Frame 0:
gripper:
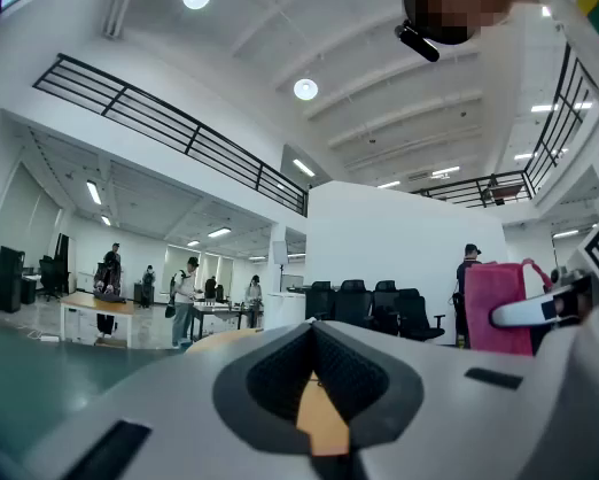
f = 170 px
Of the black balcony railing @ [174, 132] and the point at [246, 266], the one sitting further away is the point at [246, 266].
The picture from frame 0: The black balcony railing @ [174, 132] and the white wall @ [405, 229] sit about 15.0 ft from each other.
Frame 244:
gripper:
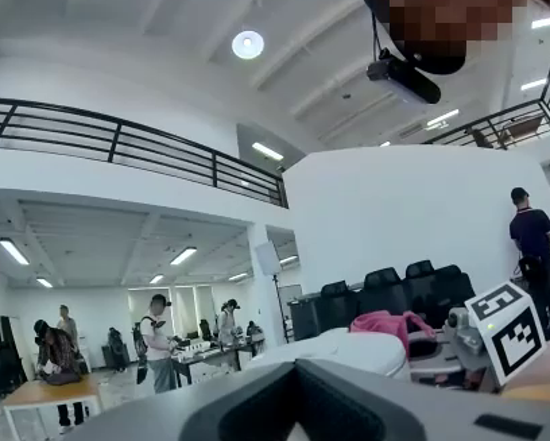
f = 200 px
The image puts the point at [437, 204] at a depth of 8.0 ft.
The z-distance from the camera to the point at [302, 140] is 20.8 ft.
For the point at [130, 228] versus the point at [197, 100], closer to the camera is the point at [130, 228].
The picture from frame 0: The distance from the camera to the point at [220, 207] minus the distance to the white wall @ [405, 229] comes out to 2.0 ft.
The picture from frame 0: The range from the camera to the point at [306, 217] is 16.5 ft.
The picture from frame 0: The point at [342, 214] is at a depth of 13.4 ft.
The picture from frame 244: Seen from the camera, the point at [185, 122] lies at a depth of 11.5 ft.
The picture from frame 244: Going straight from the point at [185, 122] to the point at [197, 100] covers 2.4 ft.
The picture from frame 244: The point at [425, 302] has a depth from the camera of 5.7 ft.
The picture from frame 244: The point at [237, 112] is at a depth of 14.9 ft.
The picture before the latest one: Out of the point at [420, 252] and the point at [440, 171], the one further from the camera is the point at [440, 171].
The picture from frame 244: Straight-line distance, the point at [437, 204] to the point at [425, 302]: 5.0 ft.
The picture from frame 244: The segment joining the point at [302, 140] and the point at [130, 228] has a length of 17.3 ft.
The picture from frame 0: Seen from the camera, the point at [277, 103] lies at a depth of 14.1 ft.
